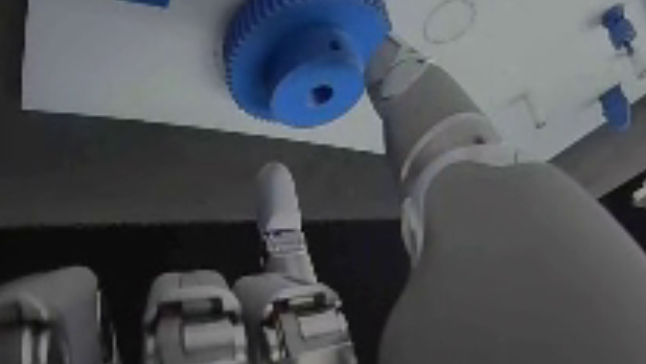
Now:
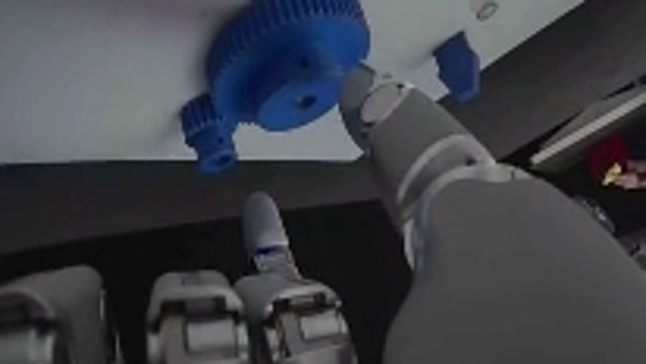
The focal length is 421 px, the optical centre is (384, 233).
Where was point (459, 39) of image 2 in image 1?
[617, 89]
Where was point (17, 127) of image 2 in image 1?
[377, 125]
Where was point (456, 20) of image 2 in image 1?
[618, 77]
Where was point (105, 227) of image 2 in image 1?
[352, 214]
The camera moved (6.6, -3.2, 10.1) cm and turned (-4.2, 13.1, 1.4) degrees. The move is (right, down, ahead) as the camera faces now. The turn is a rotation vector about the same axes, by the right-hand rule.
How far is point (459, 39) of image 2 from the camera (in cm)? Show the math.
Match in image 1: (617, 89)
Lens distortion: too large to triangulate
Estimated depth ~ 19.8 cm
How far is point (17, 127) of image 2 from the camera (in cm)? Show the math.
Match in image 1: (377, 125)
Lens distortion: too large to triangulate
Estimated depth ~ 10.4 cm
